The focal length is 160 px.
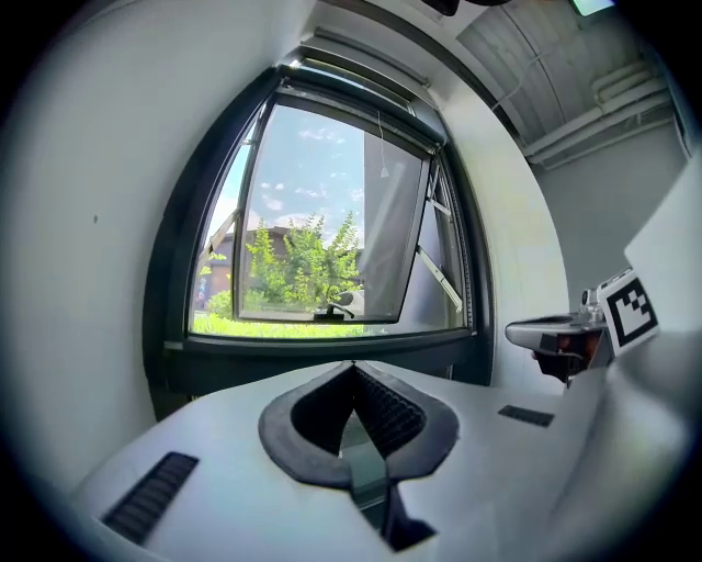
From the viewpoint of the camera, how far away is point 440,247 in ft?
1.947

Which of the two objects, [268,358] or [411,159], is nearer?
[268,358]

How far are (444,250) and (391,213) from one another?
256 millimetres

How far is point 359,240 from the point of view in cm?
60.8

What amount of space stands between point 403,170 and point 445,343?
670 millimetres

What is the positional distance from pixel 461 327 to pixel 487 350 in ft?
0.404

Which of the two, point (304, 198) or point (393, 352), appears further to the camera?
point (304, 198)

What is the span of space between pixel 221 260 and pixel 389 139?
768 mm

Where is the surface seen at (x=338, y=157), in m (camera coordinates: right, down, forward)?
(-0.050, -0.436, 0.512)

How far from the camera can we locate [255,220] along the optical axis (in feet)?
1.493

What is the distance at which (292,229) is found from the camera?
0.510 meters

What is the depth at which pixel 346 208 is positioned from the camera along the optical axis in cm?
56.0

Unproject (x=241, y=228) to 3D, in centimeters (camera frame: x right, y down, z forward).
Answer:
(-33.7, -15.7, 44.2)

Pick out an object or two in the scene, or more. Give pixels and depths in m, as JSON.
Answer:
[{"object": "insect screen", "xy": [397, 220], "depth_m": 0.653}]

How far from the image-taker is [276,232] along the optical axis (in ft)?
1.620

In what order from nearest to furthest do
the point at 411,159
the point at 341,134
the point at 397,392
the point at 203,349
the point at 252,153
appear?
1. the point at 397,392
2. the point at 203,349
3. the point at 252,153
4. the point at 341,134
5. the point at 411,159

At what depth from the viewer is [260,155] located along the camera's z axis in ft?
1.341

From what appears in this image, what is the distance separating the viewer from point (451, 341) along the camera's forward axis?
0.387 m
